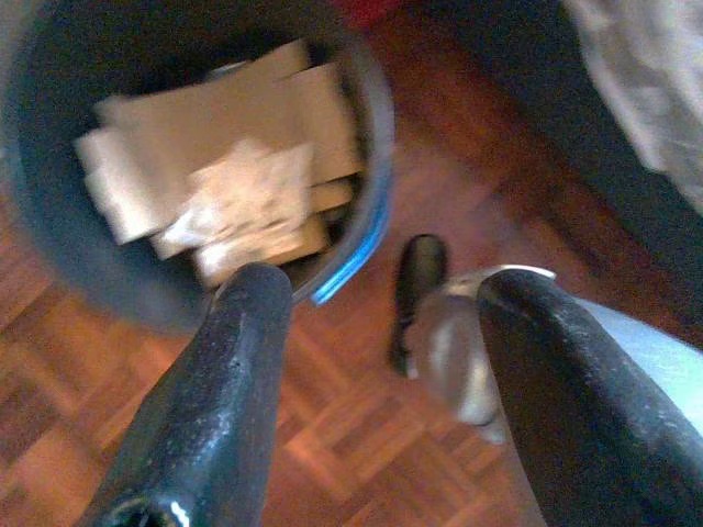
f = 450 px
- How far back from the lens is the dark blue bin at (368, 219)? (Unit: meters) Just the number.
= 0.323
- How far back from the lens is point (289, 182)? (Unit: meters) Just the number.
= 0.443
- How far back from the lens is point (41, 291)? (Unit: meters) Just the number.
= 0.621
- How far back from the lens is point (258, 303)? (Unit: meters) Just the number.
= 0.079
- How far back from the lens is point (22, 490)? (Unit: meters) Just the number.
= 0.641
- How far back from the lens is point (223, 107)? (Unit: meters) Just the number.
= 0.449
